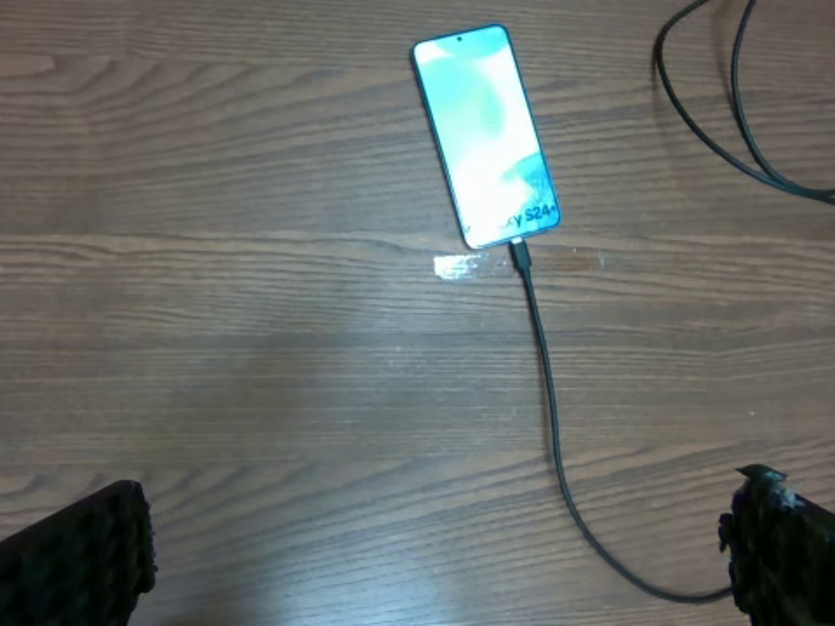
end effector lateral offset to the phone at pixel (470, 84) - Right: 0.03 metres.
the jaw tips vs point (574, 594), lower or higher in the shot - Higher.
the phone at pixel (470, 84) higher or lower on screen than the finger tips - Higher.
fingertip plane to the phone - 0.37 metres.
